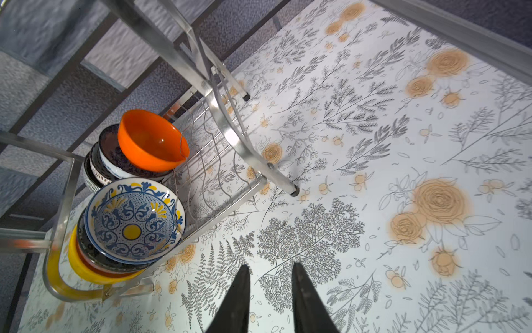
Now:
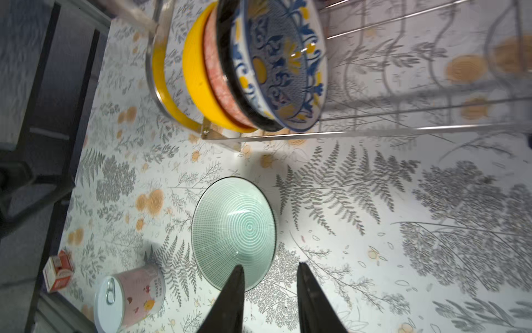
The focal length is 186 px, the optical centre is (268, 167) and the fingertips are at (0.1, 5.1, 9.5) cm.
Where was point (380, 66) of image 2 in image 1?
[219, 186]
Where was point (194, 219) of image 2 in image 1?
out of view
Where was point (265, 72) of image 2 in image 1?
[139, 229]
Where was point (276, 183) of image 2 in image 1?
[182, 302]
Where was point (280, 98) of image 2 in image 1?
[157, 239]
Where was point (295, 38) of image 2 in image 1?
[155, 200]
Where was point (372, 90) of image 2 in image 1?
[220, 201]
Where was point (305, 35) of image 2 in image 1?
[160, 196]
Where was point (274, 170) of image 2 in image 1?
[179, 291]
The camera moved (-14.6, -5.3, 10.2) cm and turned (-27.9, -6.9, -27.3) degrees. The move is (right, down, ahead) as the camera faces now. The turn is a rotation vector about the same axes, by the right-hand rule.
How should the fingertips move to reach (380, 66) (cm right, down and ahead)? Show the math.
In image 1: (219, 186)
Lens distortion: small
Corrected for the turn = (219, 186) rotated by (27.9, 6.9, 27.3) degrees = (257, 74)
Shift in x = 257 - 380 = -123 px
Pixels from centre = 257 - 268 = -11 px
Depth = (focal length * move right - pixels from centre * move ahead) / shift = (186 * (-14.6) - (-11) * 10.2) / (-123) = (-2715.6 - (-112.2)) / (-123) = -2603.4 / (-123) = 21.2 cm
Right of the camera ~ 12.7 cm
Down from the camera ~ -10.8 cm
Offset = (right, down, depth) - fingertips = (12.7, -10.8, 21.2) - (0.1, 5.1, 9.5) = (12.6, -15.9, 11.7) cm
Would closing now pinch that exact spot? no
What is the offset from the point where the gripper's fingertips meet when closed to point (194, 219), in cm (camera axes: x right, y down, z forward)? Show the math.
In image 1: out of view, so can't triangulate
Depth ~ 24.0 cm
Right of the camera ~ -9.5 cm
Down from the camera ~ 6.2 cm
Offset = (right, down, depth) - fingertips = (-9.5, 6.2, 24.0) - (0.1, 5.1, 9.5) = (-9.6, 1.1, 14.5) cm
Would closing now pinch that exact spot? no
